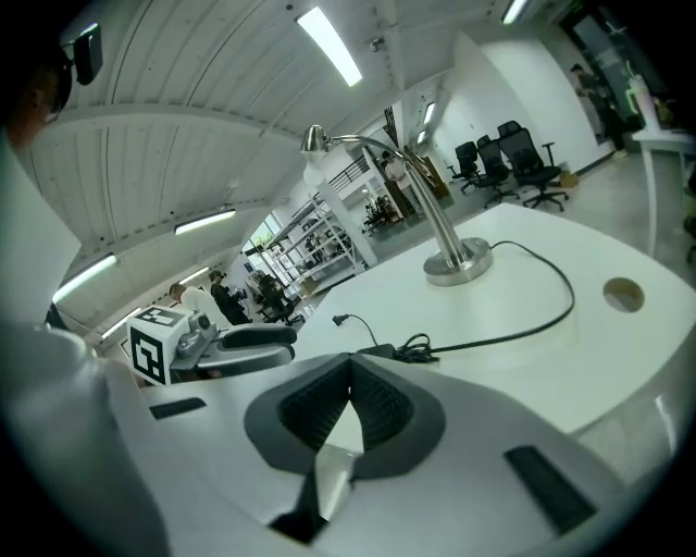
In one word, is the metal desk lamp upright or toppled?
Upright
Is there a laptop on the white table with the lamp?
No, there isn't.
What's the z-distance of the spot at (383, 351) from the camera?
211 millimetres
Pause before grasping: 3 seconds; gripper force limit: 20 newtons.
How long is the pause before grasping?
The pause before grasping is 3 seconds.
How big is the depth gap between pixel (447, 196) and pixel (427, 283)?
3850 millimetres
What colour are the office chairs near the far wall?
The office chairs are black.
